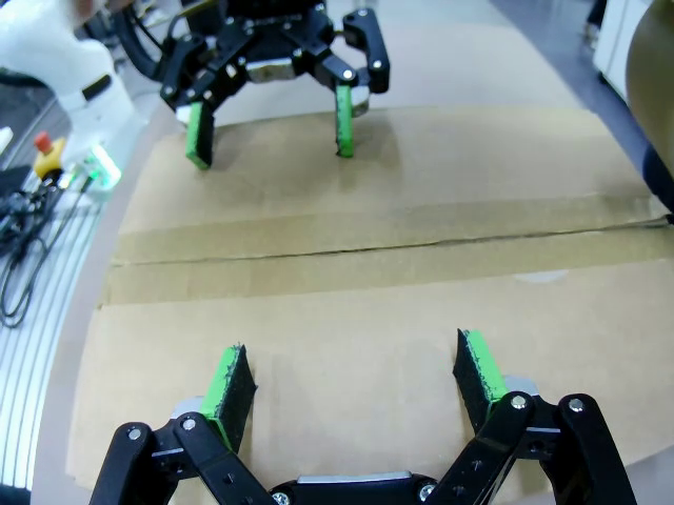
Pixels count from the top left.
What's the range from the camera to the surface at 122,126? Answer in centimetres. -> Around 53.7 cm
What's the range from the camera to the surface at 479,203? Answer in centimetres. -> Around 19.1 cm
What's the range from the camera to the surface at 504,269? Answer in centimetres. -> Around 16.6 cm
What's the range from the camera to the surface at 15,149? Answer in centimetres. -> Around 187.3 cm
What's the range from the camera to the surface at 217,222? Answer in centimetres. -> Around 19.8 cm
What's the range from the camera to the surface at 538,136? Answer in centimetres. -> Around 21.9 cm
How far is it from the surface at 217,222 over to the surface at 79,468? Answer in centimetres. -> Around 14.4 cm
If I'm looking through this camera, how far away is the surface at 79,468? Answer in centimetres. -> Around 12.5 cm
